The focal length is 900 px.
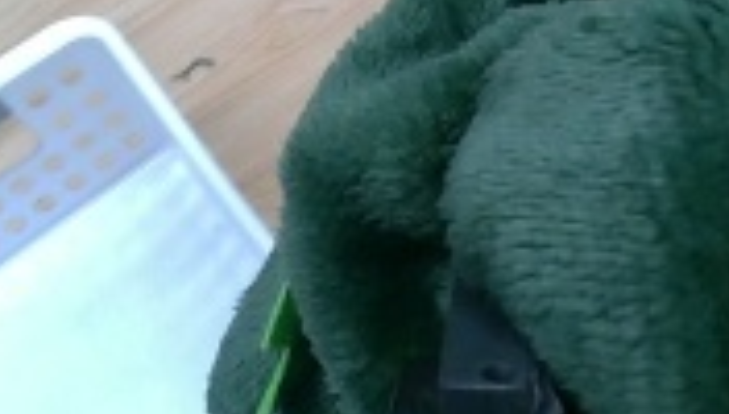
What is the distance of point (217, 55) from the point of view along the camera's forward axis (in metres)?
0.416

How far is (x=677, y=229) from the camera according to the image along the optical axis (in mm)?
74

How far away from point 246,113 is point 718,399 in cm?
34.3

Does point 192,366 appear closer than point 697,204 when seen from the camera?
No

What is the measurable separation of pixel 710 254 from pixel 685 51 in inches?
0.78

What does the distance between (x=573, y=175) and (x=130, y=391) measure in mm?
307

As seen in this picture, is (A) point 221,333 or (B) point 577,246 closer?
(B) point 577,246

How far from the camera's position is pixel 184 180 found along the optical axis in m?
0.388

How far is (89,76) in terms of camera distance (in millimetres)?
350

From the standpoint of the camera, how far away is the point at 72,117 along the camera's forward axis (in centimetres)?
36.0

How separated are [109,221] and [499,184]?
0.327 m

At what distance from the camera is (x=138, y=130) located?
380 millimetres

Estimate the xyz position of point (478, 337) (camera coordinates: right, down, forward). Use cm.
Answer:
(1.1, 1.2, 8.2)

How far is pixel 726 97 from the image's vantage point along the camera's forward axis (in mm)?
81

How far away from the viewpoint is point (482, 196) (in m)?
0.084

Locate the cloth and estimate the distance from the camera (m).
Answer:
(656, 242), 0.074 m

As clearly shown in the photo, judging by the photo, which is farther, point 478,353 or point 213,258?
point 213,258

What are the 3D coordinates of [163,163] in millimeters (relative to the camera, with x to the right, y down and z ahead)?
(-80, -17, 393)
